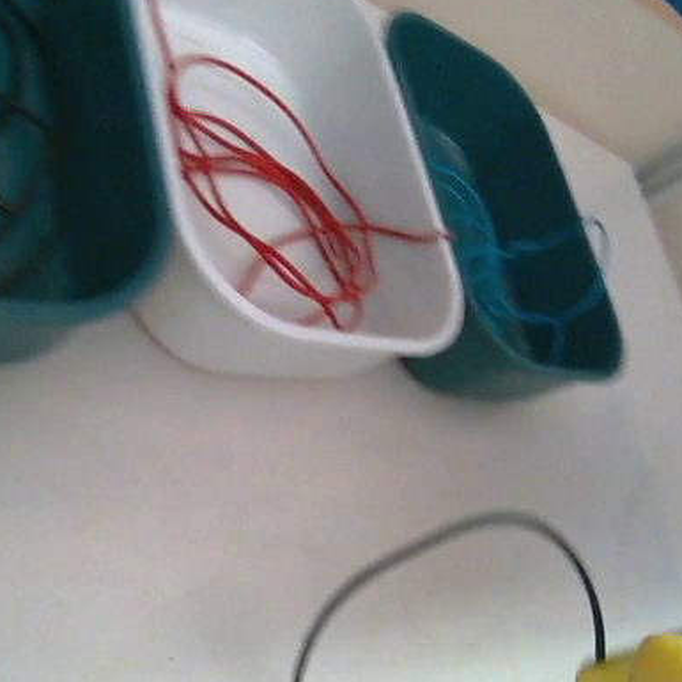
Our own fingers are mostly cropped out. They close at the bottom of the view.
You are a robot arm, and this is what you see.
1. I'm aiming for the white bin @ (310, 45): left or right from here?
right
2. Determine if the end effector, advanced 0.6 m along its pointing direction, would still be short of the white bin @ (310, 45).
no
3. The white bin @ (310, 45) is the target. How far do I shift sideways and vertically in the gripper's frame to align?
0.022 m right, 0.092 m up
